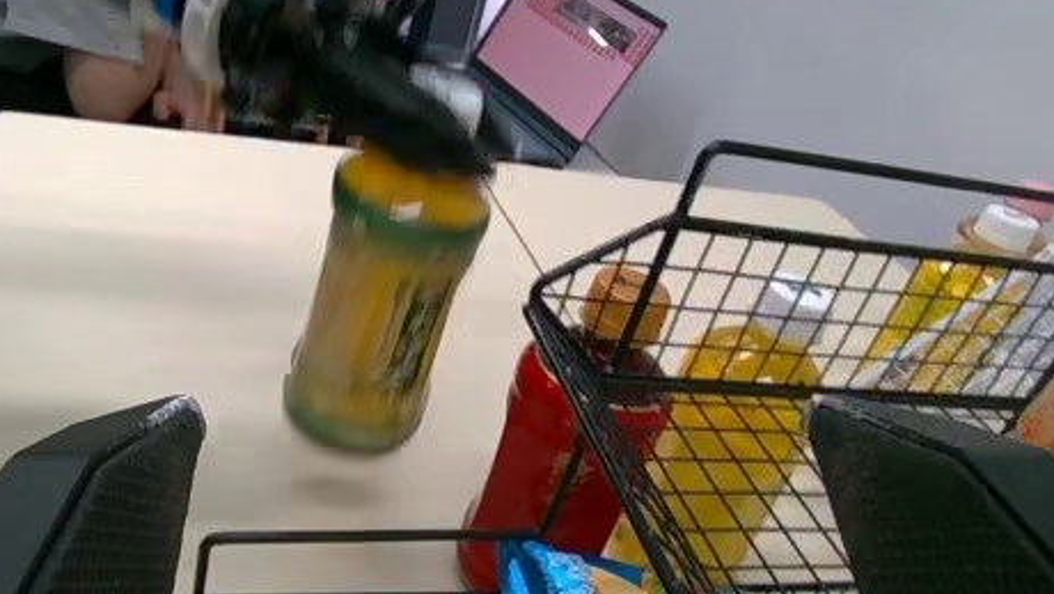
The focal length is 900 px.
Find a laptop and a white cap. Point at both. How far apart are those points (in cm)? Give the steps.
Laptop: at (567, 40), depth: about 126.1 cm
White cap: at (796, 301), depth: about 33.6 cm
Gap across the image: about 41.5 cm
Depth gap = 126.1 - 33.6 = 92.5 cm
Straight-line distance = sqrt(gap across the image^2 + depth gap^2) = sqrt(41.5^2 + 92.5^2) = 101.4 cm
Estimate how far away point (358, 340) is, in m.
0.37
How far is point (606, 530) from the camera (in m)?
0.35
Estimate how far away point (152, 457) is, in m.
0.09
